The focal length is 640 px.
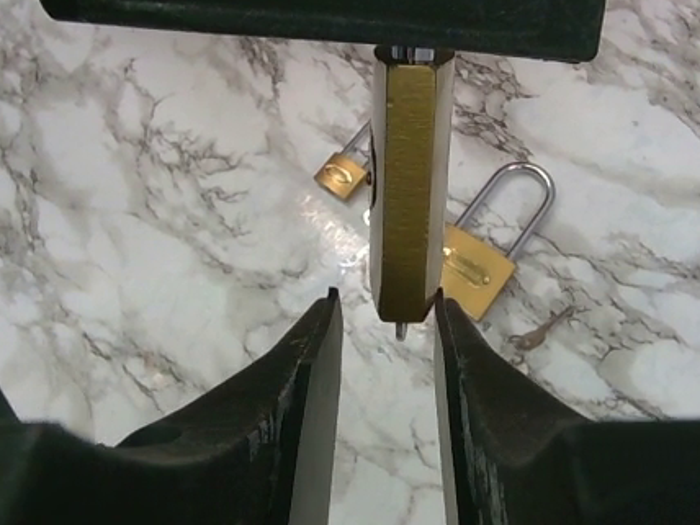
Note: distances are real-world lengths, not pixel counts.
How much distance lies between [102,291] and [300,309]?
0.149 meters

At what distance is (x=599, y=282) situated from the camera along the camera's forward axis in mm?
405

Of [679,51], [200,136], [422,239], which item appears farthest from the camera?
[200,136]

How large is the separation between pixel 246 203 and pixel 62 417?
0.190 meters

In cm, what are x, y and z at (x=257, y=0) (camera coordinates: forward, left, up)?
(9.9, 1.4, 4.0)

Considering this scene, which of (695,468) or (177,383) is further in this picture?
(177,383)

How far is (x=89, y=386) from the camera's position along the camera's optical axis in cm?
46.0

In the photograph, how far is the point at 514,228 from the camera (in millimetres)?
429

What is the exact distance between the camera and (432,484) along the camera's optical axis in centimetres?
39.0

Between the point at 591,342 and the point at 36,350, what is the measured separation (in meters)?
0.381

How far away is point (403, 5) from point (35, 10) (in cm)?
59.7

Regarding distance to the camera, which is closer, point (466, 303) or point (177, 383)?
point (466, 303)

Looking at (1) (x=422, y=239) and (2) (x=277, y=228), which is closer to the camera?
(1) (x=422, y=239)

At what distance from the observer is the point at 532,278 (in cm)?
41.5

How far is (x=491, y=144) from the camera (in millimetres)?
452

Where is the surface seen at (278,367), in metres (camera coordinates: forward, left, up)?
(0.105, 0.011, -0.017)

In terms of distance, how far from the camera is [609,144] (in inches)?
17.03

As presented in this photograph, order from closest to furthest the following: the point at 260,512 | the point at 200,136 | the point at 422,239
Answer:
the point at 260,512 < the point at 422,239 < the point at 200,136

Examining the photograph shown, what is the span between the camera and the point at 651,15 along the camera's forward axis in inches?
17.99

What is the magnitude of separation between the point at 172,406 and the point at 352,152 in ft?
0.702

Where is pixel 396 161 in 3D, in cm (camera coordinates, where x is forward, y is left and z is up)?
(11.5, -0.9, 1.8)

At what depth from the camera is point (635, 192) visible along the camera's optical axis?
16.45 inches

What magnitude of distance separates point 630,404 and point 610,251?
0.325ft
